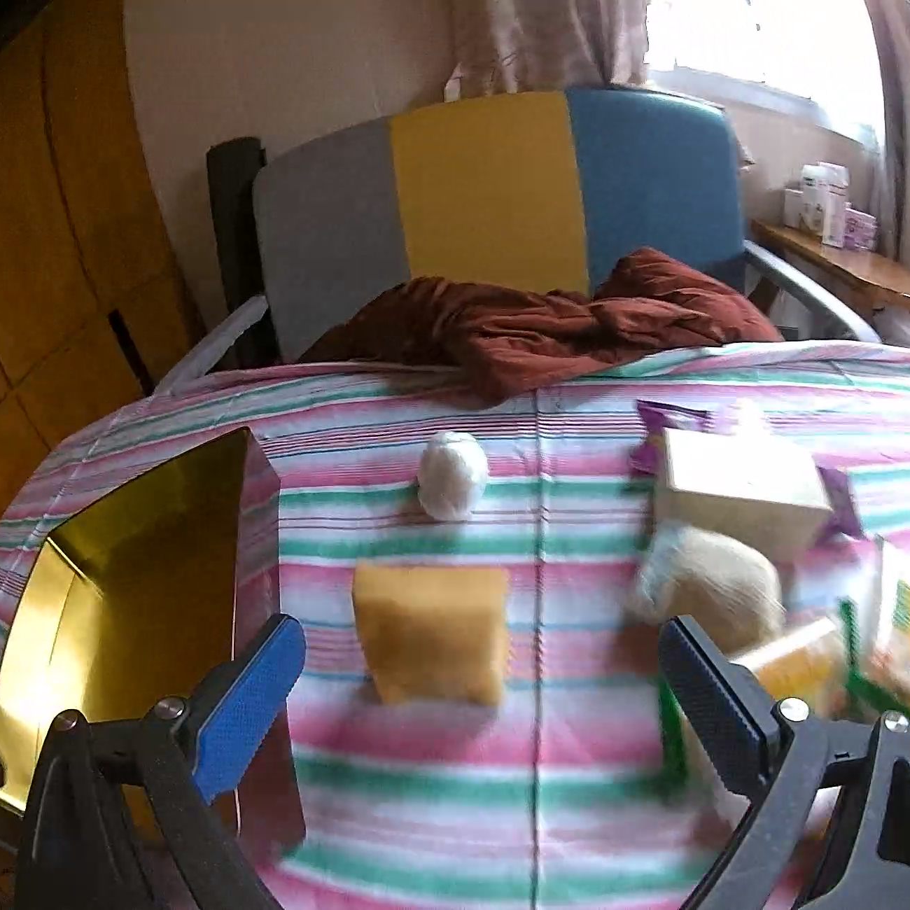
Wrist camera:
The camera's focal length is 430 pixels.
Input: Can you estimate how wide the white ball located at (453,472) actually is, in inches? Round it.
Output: 2 in
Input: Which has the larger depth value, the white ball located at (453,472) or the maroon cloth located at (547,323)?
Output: the maroon cloth
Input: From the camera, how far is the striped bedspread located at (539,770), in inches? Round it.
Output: 6 in
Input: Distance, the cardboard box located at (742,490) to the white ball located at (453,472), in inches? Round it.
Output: 6 in
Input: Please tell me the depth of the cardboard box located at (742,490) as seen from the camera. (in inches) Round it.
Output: 8 in
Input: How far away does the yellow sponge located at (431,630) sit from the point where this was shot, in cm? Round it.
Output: 15 cm
